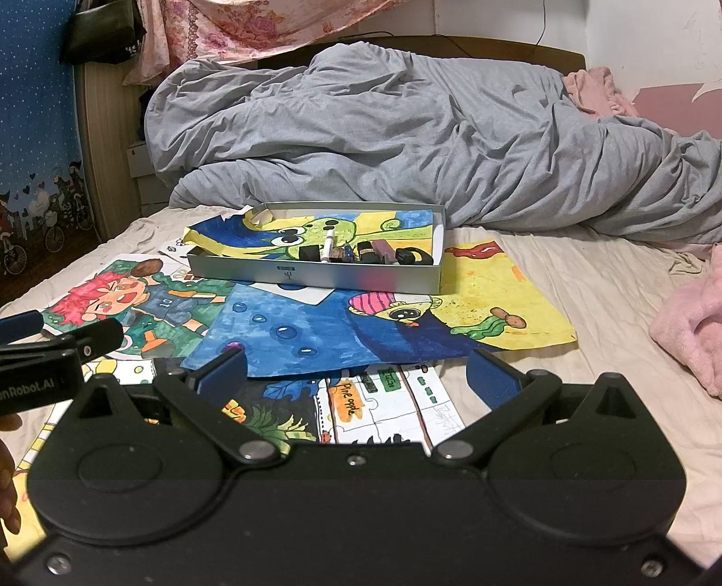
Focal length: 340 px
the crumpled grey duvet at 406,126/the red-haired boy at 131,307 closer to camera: the red-haired boy
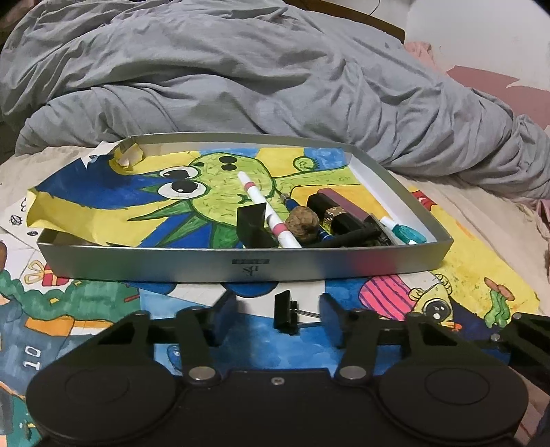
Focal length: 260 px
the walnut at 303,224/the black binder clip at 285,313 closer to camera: the black binder clip
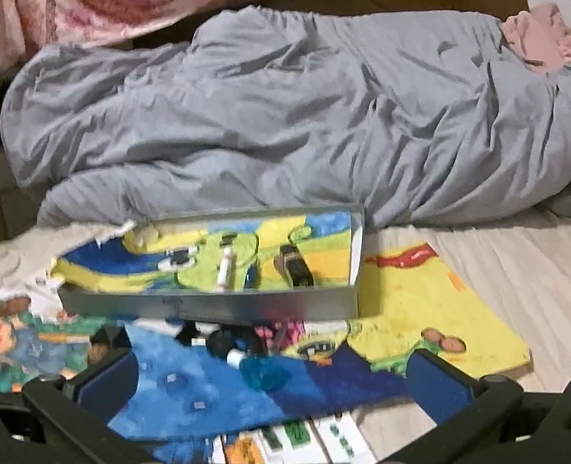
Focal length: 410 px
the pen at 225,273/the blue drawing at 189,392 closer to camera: the blue drawing
